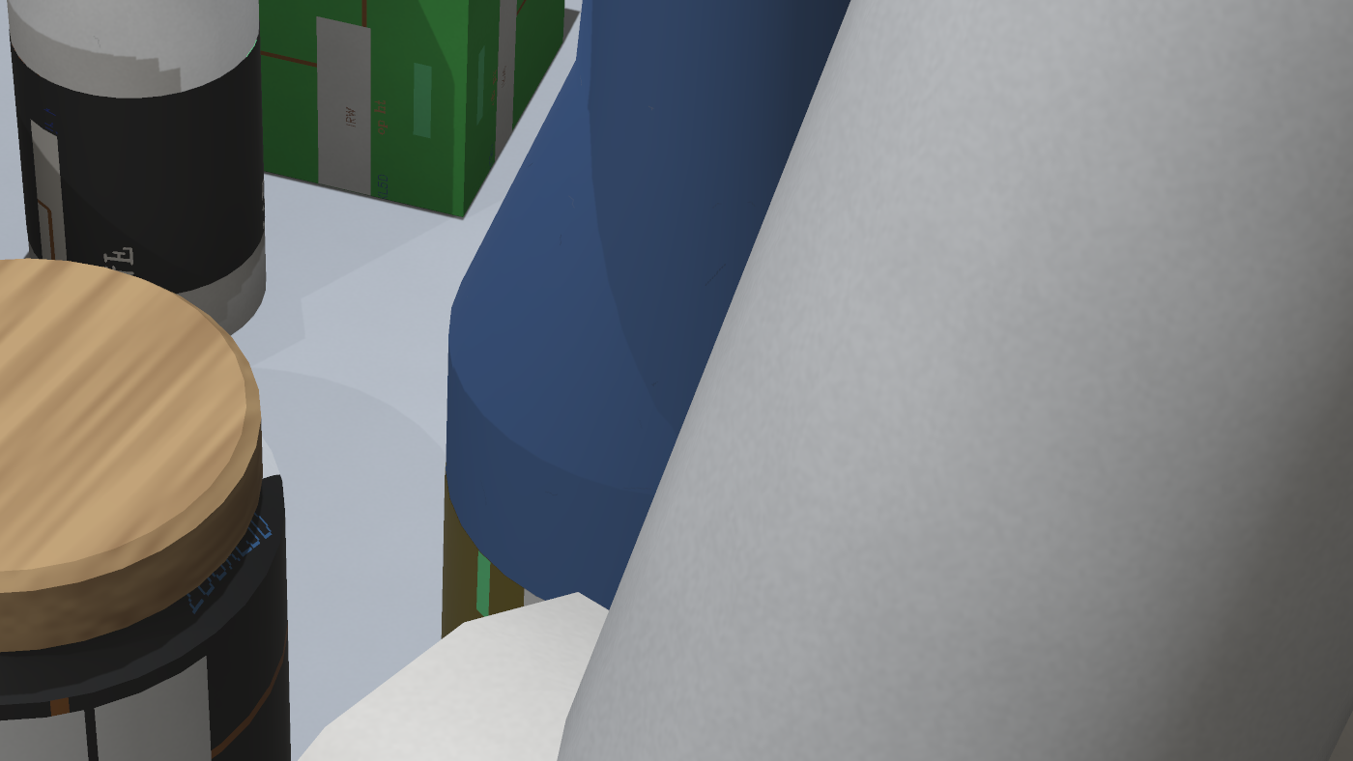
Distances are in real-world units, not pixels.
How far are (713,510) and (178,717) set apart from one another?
0.221 meters

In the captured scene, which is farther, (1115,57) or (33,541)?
(33,541)

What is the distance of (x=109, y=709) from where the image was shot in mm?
434

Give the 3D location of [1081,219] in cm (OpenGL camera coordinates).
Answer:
(2.7, 1.1, -21.4)

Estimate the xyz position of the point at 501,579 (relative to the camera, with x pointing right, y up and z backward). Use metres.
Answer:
(-0.022, -0.025, -0.400)

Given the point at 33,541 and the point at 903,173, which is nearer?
the point at 903,173

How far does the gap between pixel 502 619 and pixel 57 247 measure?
0.333m

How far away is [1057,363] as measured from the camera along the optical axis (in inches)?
8.55

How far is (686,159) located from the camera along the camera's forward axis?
0.363 meters

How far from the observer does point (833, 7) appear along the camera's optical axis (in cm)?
35.7

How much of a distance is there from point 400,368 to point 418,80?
58 mm

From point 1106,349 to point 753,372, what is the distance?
0.030 metres

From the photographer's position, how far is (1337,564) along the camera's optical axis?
0.226m

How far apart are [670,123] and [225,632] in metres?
0.121

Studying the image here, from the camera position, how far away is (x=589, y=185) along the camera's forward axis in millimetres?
369

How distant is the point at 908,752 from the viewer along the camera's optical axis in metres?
0.227

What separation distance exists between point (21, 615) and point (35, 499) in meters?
0.017

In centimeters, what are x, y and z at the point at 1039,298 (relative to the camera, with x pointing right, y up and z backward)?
(2.5, 0.6, -21.6)

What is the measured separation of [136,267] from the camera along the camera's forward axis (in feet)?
1.919

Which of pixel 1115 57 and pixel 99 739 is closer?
pixel 1115 57

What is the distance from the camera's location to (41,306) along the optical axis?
45.9 centimetres
